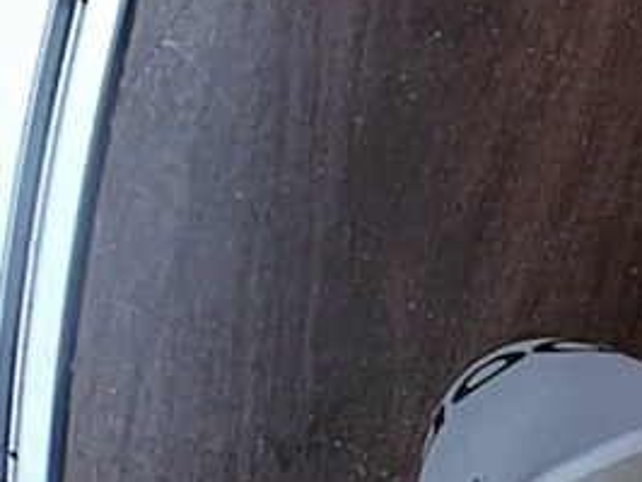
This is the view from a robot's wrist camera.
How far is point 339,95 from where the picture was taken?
Approx. 0.195 m
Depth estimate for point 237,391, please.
Approx. 0.202 m
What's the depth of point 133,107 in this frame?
Approx. 0.197 m
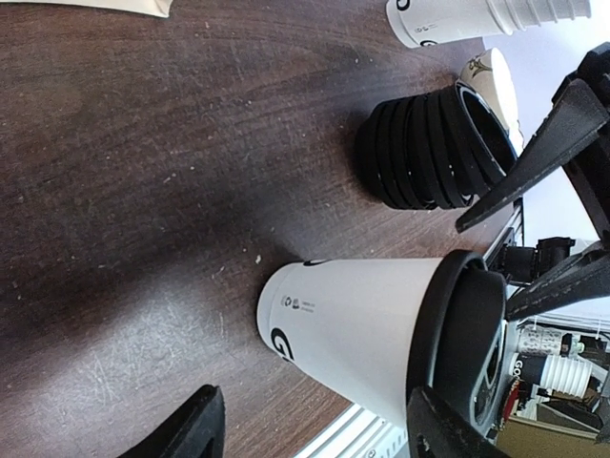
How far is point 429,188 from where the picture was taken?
Approx. 0.201 m
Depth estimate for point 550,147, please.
Approx. 0.092 m
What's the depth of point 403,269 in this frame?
Approx. 0.127 m
